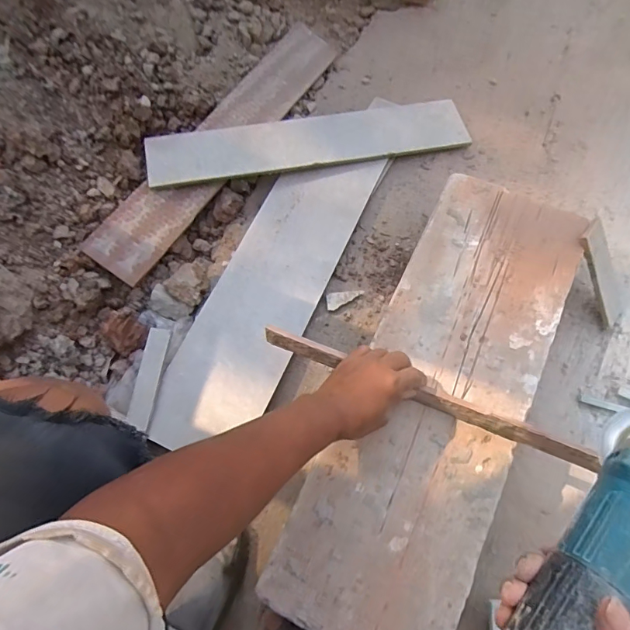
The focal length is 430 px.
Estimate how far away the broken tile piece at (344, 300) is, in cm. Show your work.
Opposite edges: (325, 298), (363, 294)
Actual size ≈ 5.9 cm
Size in the image = √((363 - 325)² + (298 - 294)²) = 38 px
Distance = focal length × actual size / size in the image = 430 × 5.9 / 38 = 66.8 cm
